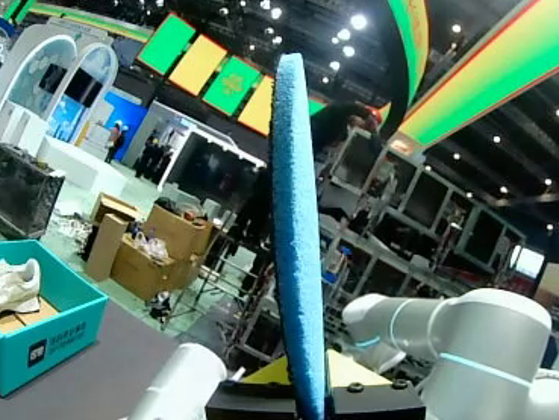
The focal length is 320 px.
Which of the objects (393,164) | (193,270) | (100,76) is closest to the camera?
(393,164)

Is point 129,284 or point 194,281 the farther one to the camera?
point 194,281

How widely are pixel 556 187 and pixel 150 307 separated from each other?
25.760 ft

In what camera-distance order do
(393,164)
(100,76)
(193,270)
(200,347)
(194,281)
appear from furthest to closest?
1. (100,76)
2. (194,281)
3. (193,270)
4. (393,164)
5. (200,347)

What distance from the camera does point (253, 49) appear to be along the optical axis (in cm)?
681.5

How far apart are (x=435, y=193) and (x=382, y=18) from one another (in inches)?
124.65

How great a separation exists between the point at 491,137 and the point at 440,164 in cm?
136.2

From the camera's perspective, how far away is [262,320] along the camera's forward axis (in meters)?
2.599

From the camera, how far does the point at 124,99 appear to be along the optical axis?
20.152 ft

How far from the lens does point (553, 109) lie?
386.7 cm

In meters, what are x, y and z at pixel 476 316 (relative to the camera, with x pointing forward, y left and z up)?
(0.267, -0.197, -0.106)

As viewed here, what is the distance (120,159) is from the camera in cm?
656.3

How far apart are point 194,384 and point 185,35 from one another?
7640 millimetres

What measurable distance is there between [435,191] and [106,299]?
7.384 ft

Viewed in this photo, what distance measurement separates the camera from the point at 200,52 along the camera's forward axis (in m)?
6.554

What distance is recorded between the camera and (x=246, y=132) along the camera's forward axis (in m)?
6.862

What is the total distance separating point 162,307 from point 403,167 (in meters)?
2.353

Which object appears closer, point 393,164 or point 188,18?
point 393,164

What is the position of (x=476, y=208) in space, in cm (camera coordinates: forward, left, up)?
(216.0, -151.7, 3.5)

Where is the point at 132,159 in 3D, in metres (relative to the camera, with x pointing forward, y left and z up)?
(6.604, 3.307, 1.144)

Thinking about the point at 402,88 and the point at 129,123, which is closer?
the point at 402,88

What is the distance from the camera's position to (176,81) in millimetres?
6548

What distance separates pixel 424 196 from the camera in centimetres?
223.4
